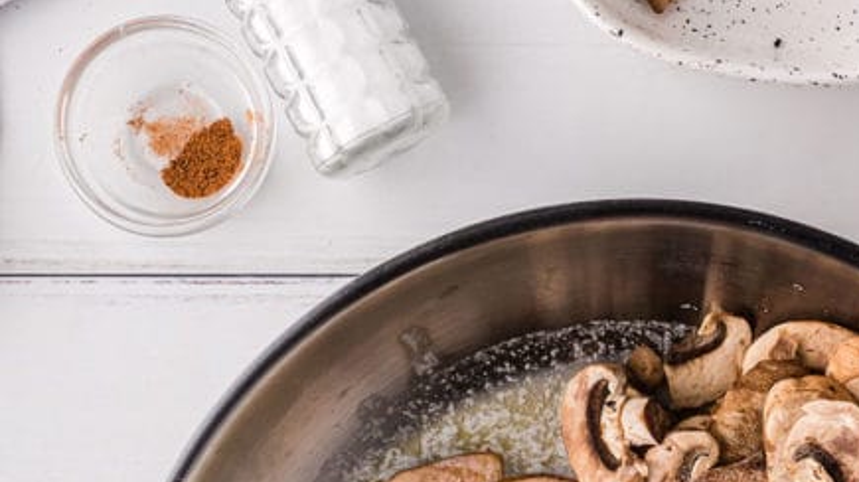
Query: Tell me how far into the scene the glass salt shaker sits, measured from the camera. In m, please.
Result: 0.69 meters
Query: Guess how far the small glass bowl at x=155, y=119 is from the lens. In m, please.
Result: 0.73 meters
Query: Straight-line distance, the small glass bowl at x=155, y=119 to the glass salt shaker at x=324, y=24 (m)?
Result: 0.07 meters
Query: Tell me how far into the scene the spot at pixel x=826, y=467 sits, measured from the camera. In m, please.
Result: 0.65 meters
